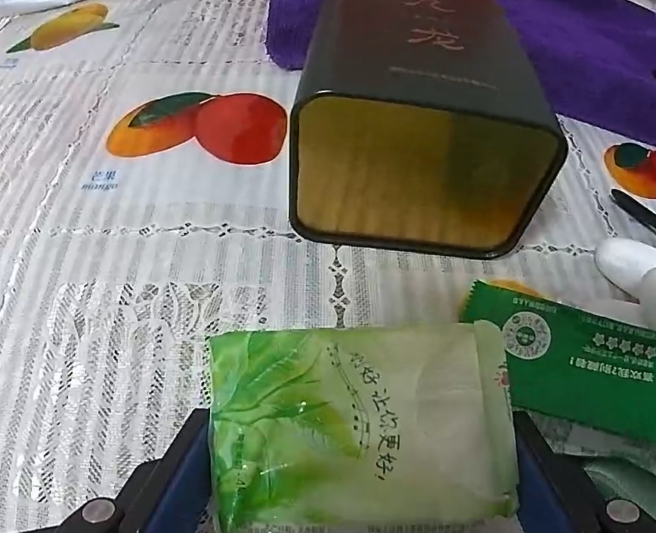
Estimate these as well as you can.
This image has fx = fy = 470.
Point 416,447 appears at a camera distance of 9 centimeters.
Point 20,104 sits 21 centimeters from the camera.
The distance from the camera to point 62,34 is 26 centimeters.
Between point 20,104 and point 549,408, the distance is 29 centimeters.
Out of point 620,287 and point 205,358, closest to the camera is point 205,358.
